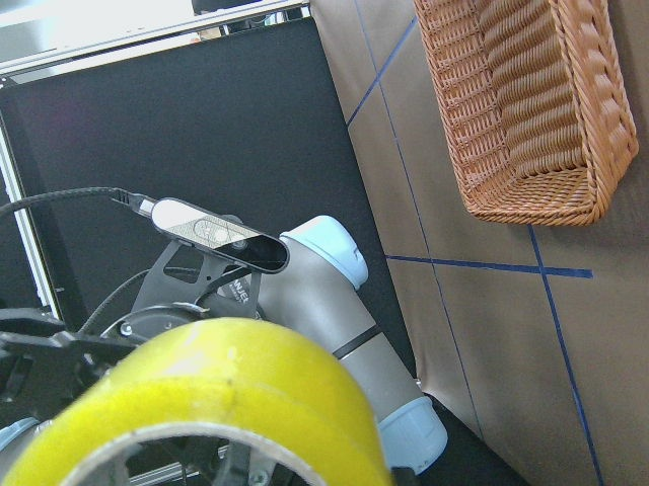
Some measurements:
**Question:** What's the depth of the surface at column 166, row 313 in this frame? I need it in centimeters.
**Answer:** Approximately 29.5 centimeters

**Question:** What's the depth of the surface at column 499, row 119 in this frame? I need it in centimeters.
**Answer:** Approximately 55.1 centimeters

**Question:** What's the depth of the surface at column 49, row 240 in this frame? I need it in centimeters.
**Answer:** Approximately 126.1 centimeters

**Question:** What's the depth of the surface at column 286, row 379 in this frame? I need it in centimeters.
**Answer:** Approximately 11.4 centimeters

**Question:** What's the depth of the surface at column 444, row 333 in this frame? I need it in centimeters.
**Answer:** Approximately 103.7 centimeters

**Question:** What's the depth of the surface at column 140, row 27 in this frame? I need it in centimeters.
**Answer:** Approximately 127.0 centimeters

